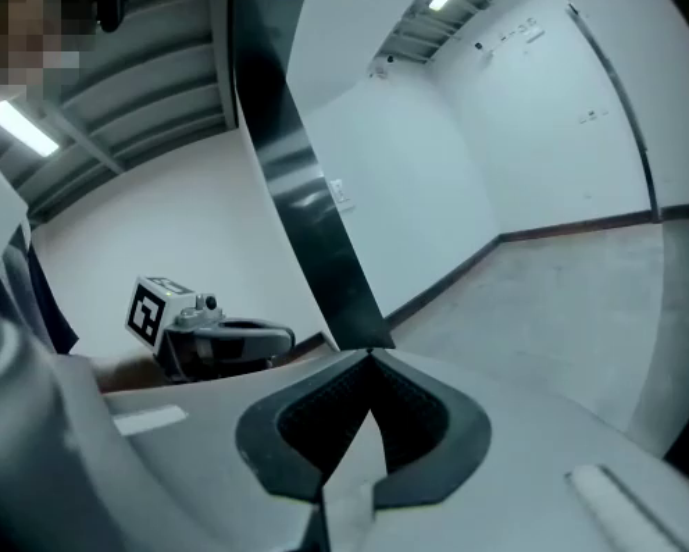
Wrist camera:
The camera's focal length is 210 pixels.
Prompt: Guess how far the dark column at pixel (296,173) is from the lens.
Response: 1.44 metres

Prompt: Is the separation between the surface at (406,214) and the camera under 4 metres? Write 1 for yes and 0 for no.
Response: 1

Prompt: Is it the case that the surface at (518,84) lies farther from the camera than the surface at (552,316)? Write 1 for yes and 0 for no.
Response: 1

Prompt: How far do you reckon the dark column at pixel (296,173) is from the surface at (406,214)?
Response: 1.23 metres

Prompt: Say which is more distant from the camera: the surface at (470,331) or the surface at (302,351).
Response: the surface at (302,351)

Prompt: From where this photo was taken, how far away is the surface at (363,185)?
Response: 1.95 metres

